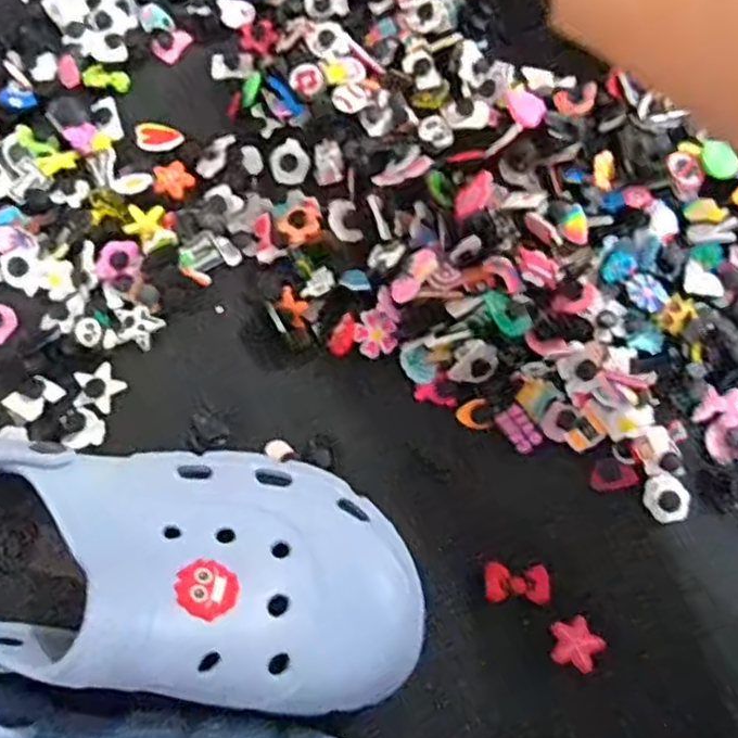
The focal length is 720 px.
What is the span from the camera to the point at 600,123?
460mm

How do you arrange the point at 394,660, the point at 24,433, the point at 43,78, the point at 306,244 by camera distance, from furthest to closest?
1. the point at 43,78
2. the point at 306,244
3. the point at 24,433
4. the point at 394,660

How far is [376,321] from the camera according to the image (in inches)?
15.82

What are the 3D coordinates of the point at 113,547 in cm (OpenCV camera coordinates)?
(-10.3, 7.2, 29.1)

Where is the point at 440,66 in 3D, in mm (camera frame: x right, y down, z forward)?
(45, -193, 462)

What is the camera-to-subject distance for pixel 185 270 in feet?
1.369

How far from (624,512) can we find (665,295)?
0.421 ft

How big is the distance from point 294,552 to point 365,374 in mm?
129

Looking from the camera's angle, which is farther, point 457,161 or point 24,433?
point 457,161

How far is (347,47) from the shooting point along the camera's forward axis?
465mm

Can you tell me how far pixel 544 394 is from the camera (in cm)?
39.6

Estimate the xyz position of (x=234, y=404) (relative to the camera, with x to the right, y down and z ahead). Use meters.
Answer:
(-0.074, 0.019, 0.399)

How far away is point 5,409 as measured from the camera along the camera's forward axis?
0.388 meters

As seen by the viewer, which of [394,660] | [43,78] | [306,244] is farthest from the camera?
[43,78]

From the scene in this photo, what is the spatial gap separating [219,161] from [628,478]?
0.300 metres

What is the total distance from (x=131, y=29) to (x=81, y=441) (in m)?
0.281

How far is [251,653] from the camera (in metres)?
0.277

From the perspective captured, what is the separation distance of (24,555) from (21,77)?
1.025 ft

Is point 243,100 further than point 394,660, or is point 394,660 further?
point 243,100

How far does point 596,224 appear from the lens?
16.86 inches

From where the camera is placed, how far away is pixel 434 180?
0.442 m

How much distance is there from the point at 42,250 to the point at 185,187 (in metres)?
0.090

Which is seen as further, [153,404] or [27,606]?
[153,404]
